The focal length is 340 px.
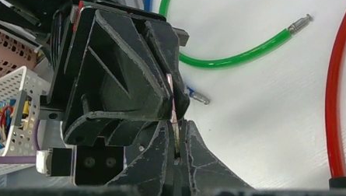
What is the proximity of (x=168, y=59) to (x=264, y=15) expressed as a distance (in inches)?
13.99

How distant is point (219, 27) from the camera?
0.54 m

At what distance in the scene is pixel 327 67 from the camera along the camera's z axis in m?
0.40

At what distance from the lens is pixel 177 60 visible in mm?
182

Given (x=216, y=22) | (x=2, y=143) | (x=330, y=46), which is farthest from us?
(x=2, y=143)

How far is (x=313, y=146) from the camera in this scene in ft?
1.24

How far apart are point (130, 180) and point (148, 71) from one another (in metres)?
0.08

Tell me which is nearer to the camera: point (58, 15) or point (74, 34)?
point (74, 34)

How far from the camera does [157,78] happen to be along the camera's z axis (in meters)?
0.16

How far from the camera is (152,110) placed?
0.509ft

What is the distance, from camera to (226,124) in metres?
0.46

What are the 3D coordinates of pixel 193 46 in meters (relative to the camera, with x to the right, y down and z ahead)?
(0.034, -0.086, 0.558)

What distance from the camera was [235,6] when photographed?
0.53 metres

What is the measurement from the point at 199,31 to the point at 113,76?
0.39m

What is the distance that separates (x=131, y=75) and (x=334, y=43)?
31.3cm

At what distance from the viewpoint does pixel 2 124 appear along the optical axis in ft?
2.61

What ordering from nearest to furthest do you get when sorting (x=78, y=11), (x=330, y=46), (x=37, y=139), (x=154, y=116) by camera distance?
1. (x=154, y=116)
2. (x=78, y=11)
3. (x=330, y=46)
4. (x=37, y=139)

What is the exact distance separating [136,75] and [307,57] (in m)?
0.32

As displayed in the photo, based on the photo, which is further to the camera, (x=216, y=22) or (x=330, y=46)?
(x=216, y=22)

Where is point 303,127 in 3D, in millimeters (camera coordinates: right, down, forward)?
(154, 34, 392)

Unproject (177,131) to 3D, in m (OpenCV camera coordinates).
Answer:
(0.002, 0.013, 0.126)

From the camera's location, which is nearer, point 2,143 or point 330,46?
point 330,46

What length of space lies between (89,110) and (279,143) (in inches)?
10.48
